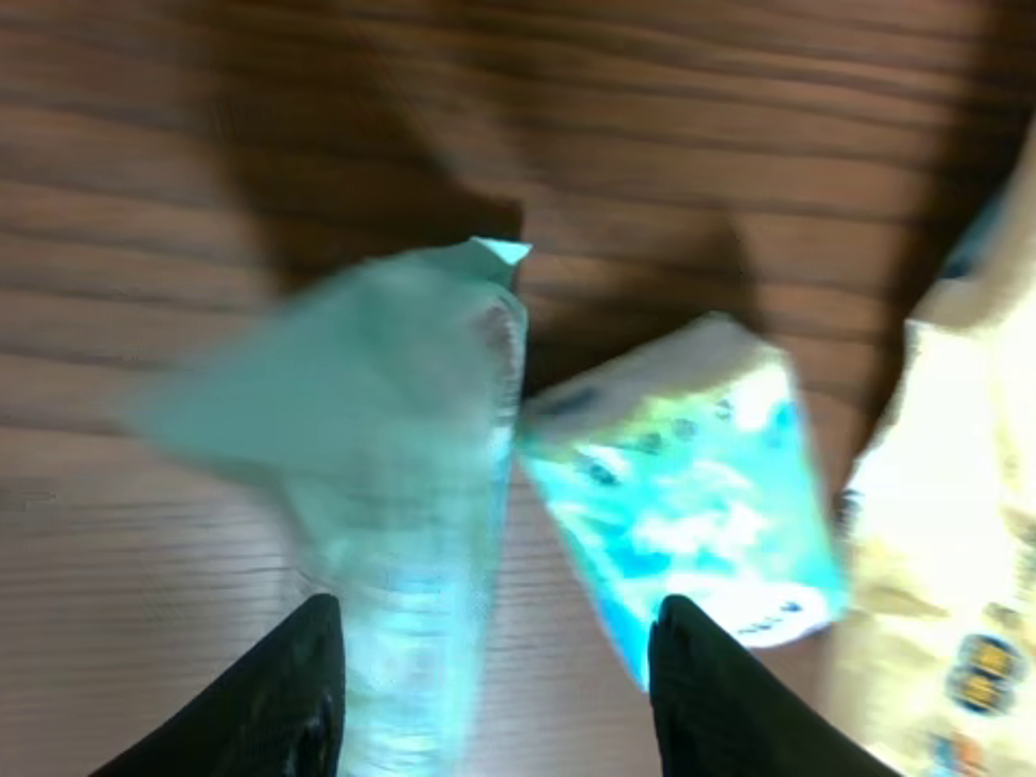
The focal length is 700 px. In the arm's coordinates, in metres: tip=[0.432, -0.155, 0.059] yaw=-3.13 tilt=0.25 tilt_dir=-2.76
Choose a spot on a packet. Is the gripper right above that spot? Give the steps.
Packet: at (665, 439)
Where the gripper would land: (417, 441)
Error right in the picture ≈ 0.041 m
Error up in the picture ≈ 0.012 m
Picture right, in the arm's axes = (cos(yaw), sin(yaw)) = (cos(-3.13), sin(-3.13)) = (-1.000, -0.012)
Picture up, in the arm's axes = (-sin(yaw), cos(yaw)) = (0.012, -1.000)
Move = error right × picture right + error up × picture up = 0.041 × (-1.000, -0.012) + 0.012 × (0.012, -1.000) = (-0.041, -0.012) m
Goal = tip + move = (0.432, -0.155) + (-0.041, -0.012) = (0.391, -0.167) m
Length of the move = √((-0.041)² + (-0.012)²) = 0.043 m
Lined up (within 0.02 m)? 0.043 ≥ 0.02, so no
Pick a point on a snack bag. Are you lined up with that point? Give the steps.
Snack bag: at (1006, 639)
Where the gripper would land: (417, 441)
Error right in the picture ≈ 0.131 m
Error up in the picture ≈ -0.046 m
Picture right, in the arm's axes = (cos(yaw), sin(yaw)) = (cos(-3.13), sin(-3.13)) = (-1.000, -0.012)
Picture up, in the arm's axes = (-sin(yaw), cos(yaw)) = (0.012, -1.000)
Move = error right × picture right + error up × picture up = 0.131 × (-1.000, -0.012) + (-0.046) × (0.012, -1.000) = (-0.132, 0.044) m
Goal = tip + move = (0.432, -0.155) + (-0.132, 0.044) = (0.300, -0.111) m
Length of the move = √((-0.132)² + 0.044²) = 0.139 m
Lined up (within 0.02 m)? 0.139 ≥ 0.02, so no
